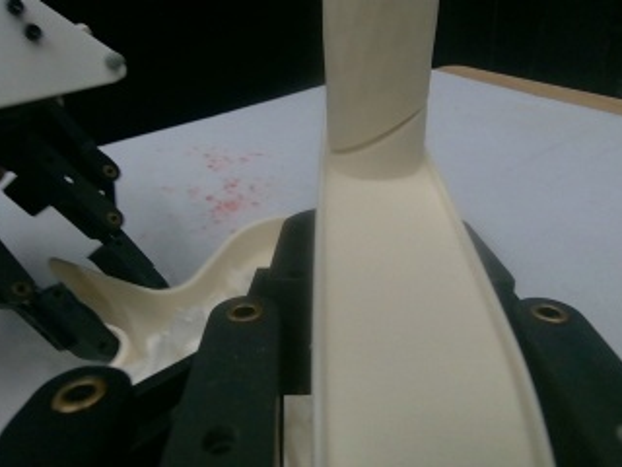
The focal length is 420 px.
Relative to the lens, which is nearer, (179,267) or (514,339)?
(514,339)

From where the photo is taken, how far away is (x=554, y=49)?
1255 mm

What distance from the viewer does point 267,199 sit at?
291mm

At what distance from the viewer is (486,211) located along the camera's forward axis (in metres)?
0.251

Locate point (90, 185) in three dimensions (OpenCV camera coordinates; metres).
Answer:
(-0.096, -0.021, 0.190)

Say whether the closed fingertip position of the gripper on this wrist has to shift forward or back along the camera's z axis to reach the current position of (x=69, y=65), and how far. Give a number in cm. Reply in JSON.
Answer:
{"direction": "forward", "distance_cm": 2.4}

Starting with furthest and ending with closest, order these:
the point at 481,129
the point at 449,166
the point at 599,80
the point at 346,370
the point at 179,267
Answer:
the point at 599,80, the point at 481,129, the point at 449,166, the point at 179,267, the point at 346,370

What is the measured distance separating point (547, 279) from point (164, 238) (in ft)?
0.711

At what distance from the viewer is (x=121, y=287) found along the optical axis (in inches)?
7.54

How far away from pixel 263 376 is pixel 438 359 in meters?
0.026

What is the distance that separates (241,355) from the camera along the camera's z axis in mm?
63

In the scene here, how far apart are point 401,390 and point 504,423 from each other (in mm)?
14

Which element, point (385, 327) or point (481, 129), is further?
point (481, 129)

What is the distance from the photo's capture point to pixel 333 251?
3.33 inches

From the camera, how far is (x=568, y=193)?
25.8 centimetres

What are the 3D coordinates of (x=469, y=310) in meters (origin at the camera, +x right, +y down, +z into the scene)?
(0.027, 0.013, 0.070)

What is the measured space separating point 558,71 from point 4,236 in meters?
1.510

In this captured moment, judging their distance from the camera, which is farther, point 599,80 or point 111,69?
point 599,80

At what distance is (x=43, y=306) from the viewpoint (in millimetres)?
165

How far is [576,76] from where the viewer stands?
1.337 metres

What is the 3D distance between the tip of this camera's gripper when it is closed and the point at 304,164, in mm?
226

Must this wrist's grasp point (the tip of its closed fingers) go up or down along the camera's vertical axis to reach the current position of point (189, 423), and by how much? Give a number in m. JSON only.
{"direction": "down", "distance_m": 0.016}

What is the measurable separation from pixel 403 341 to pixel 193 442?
3.4 cm

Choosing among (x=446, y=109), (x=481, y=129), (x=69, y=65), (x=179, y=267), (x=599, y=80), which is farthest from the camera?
(x=599, y=80)

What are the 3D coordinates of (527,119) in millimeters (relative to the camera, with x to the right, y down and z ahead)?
(192, -100, 360)

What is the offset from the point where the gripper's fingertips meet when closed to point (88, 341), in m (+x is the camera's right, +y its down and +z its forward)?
(-0.103, 0.036, 0.060)
